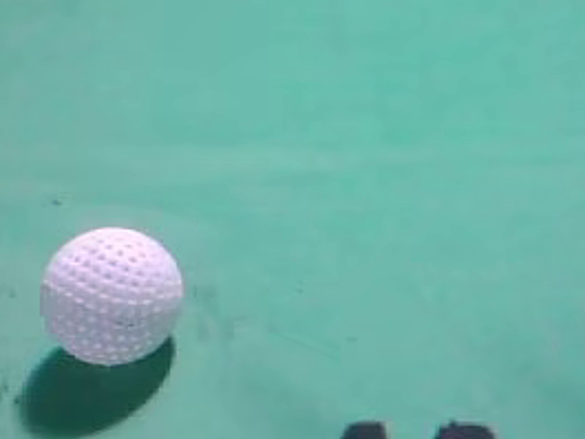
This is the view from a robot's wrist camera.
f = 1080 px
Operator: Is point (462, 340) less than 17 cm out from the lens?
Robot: no
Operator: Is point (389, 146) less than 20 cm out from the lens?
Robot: no
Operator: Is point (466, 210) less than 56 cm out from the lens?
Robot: yes
